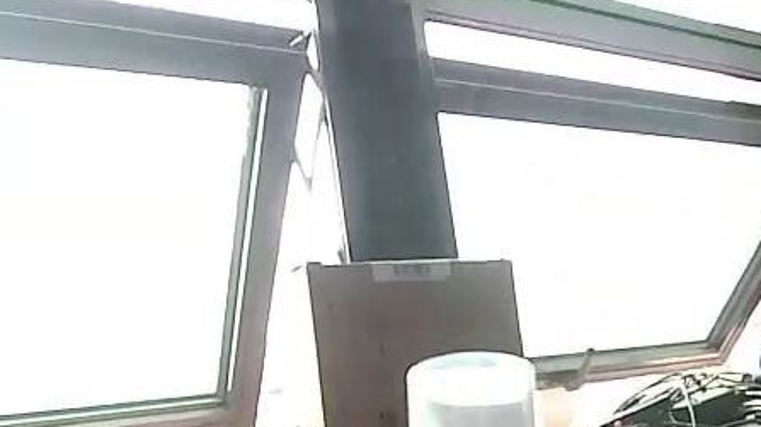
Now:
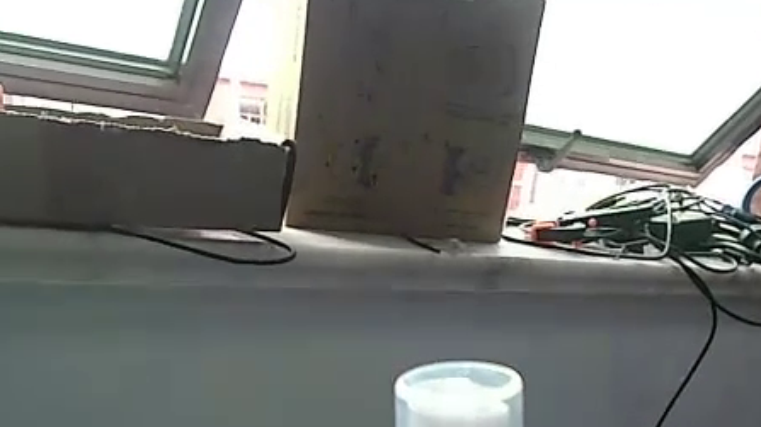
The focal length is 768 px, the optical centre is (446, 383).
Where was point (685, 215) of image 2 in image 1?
[706, 394]
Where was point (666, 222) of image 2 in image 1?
[686, 405]
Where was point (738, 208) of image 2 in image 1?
[757, 374]
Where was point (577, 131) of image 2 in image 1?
[590, 349]
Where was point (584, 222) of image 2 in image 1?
[609, 426]
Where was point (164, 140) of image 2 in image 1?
out of view
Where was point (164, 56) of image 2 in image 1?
[212, 390]
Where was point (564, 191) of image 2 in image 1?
[596, 403]
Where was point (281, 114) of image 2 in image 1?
[311, 410]
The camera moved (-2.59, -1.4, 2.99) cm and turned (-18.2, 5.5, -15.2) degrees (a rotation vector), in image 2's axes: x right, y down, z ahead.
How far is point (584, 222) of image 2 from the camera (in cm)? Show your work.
Same point in image 1: (609, 426)
Lens distortion: small
Without the rotation = (609, 426) rotated by (18.2, -5.5, 15.2) degrees = (552, 214)
Disparity in x = 552 - 584 = -32 px
Pixels from centre = 552 - 446 = 106 px
Depth = (focal length · move right - pixels from centre · move ahead) / disparity = (768 · (-2.59) - 106 · 2.99) / (-32) = (-1989.12 - 316.94) / (-32) = -2306.06 / (-32) = 72.1 cm
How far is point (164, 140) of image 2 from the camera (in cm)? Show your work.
Same point in image 1: out of view, so can't triangulate
Depth ≈ 39.5 cm
